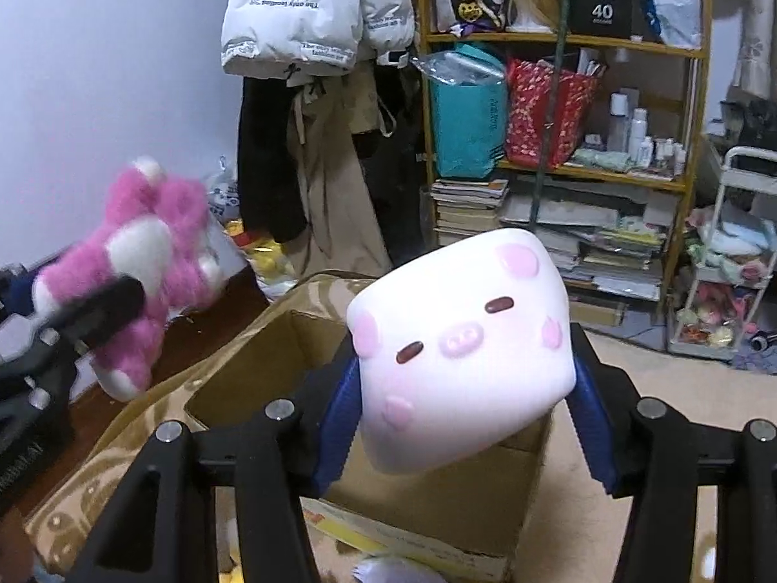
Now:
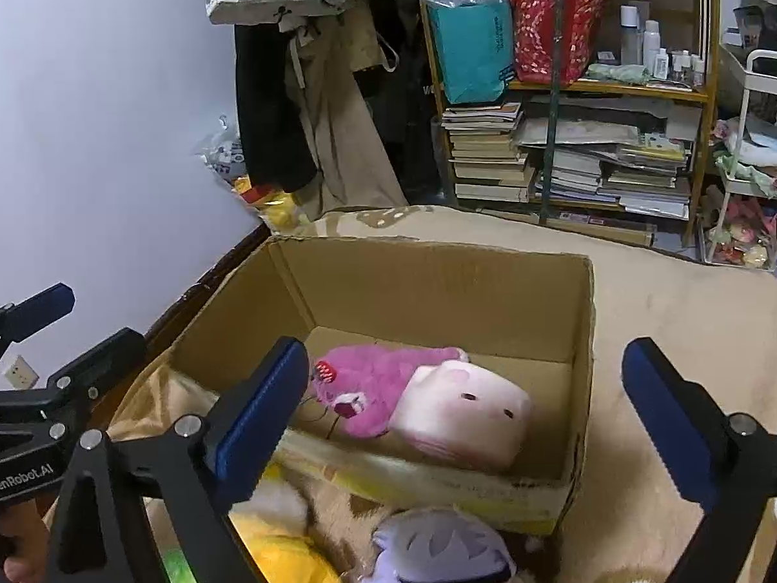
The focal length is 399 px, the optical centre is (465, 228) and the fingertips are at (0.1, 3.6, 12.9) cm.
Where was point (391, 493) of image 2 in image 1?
[367, 543]
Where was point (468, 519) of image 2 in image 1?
[428, 571]
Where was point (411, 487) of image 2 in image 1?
[384, 541]
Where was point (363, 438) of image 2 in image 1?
[349, 492]
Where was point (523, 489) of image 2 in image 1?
[472, 556]
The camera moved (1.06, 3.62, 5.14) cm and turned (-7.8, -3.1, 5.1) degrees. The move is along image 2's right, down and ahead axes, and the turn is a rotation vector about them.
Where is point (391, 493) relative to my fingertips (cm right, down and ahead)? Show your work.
Match in image 1: (367, 543)
Lens distortion: too large to triangulate
Depth by eye ≈ 18.2 cm
Right of the camera ≈ -4.1 cm
Down from the camera ≈ 14.6 cm
From the fingertips = (right, down, depth) - fingertips = (-4.1, 14.6, 18.2) - (0.1, 3.6, 12.9) = (-4.2, 11.0, 5.3) cm
Between the fingers? no
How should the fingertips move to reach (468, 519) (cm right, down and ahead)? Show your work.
Match in image 1: (428, 571)
Lens distortion: too large to triangulate
Depth by eye ≈ 16.0 cm
Right of the camera ≈ 0.1 cm
Down from the camera ≈ 14.5 cm
From the fingertips = (right, down, depth) - fingertips = (0.1, 14.5, 16.0) - (0.1, 3.6, 12.9) = (0.0, 10.9, 3.1) cm
Between the fingers? no
